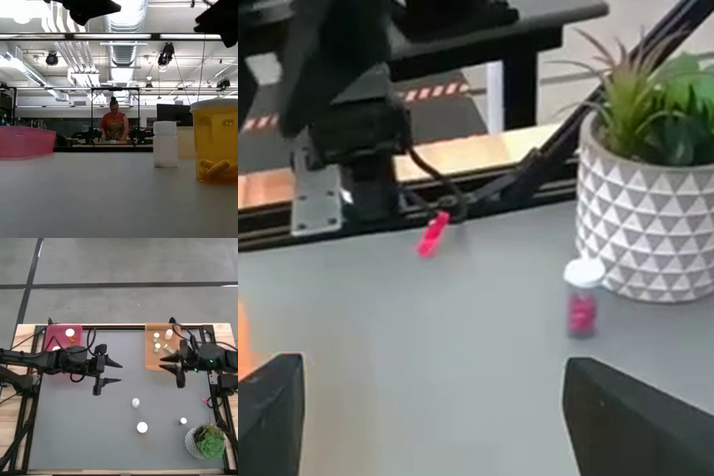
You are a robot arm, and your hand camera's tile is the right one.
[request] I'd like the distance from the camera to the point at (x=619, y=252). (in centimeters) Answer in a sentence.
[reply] From the lens, the point at (x=619, y=252) is about 50.6cm away.
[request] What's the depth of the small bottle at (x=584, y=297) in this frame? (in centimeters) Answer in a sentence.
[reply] The distance from the camera to the small bottle at (x=584, y=297) is 47.1cm.
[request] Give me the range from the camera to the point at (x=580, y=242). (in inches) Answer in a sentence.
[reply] The depth of the point at (x=580, y=242) is 21.3in.
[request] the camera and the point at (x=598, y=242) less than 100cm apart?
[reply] Yes.
